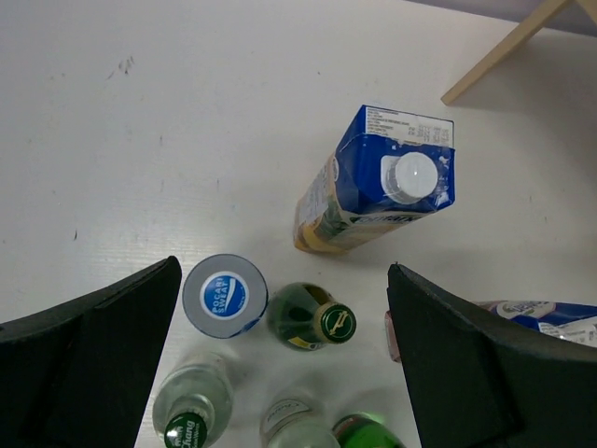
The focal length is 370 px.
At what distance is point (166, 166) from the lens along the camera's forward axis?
43.1 centimetres

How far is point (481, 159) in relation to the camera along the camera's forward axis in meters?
0.52

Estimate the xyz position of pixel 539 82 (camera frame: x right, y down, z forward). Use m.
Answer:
(0.380, -0.225, 0.565)

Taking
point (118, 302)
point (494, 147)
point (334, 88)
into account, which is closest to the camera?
point (118, 302)

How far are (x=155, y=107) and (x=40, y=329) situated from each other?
1.372 ft

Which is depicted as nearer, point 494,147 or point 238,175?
point 238,175

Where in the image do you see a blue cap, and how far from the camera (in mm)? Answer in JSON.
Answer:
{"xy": [225, 295], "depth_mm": 216}

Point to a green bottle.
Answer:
(312, 318)

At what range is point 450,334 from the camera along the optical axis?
89 mm

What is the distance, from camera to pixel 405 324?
125 millimetres

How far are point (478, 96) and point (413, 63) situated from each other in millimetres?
109

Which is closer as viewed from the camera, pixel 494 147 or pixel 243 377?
pixel 243 377

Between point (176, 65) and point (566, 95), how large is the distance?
0.59m

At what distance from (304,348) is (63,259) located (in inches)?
10.91

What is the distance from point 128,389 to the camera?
10.7 centimetres

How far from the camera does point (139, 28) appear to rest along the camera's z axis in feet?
1.50

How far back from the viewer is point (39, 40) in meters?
0.43

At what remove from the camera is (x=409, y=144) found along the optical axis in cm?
23.5

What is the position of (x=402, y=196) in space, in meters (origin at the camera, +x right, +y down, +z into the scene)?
(0.065, -0.018, 0.226)
